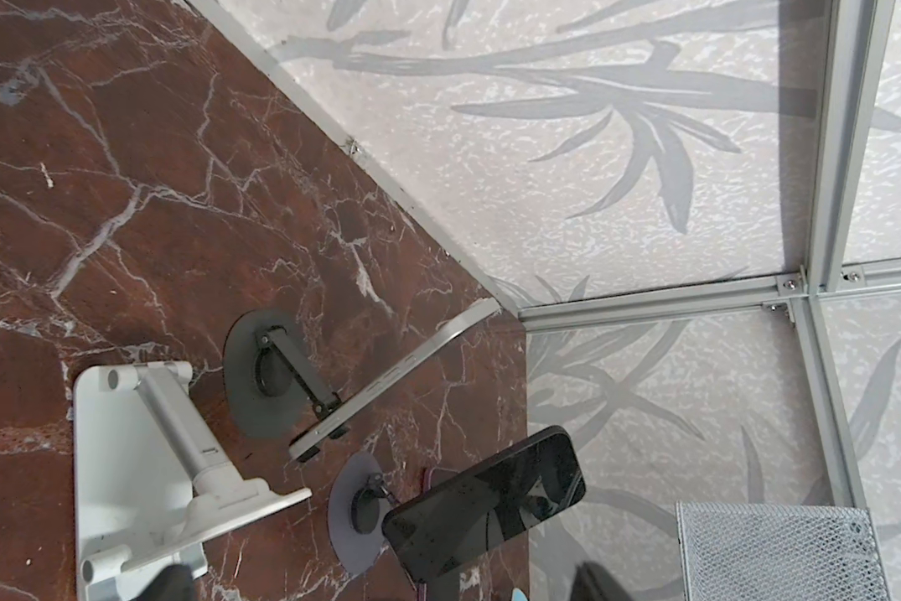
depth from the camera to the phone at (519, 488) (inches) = 16.0
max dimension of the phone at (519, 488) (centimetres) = 14.5
